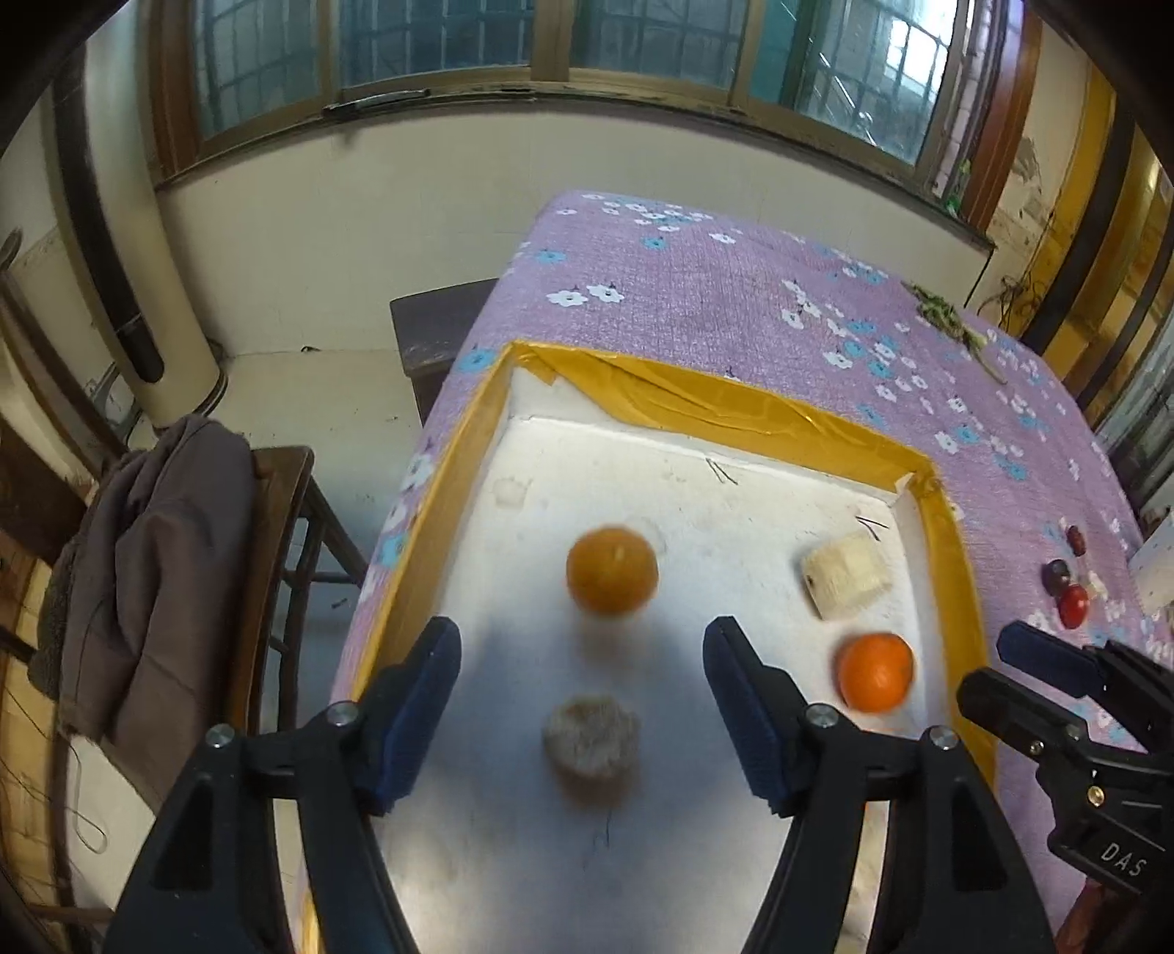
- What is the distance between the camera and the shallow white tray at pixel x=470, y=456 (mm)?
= 164
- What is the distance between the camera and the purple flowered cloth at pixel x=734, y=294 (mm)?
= 320
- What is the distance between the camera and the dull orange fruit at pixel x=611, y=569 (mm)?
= 146
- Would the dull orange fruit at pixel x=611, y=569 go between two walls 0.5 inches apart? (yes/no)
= no
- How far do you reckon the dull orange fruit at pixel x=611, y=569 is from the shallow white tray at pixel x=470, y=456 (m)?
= 0.07
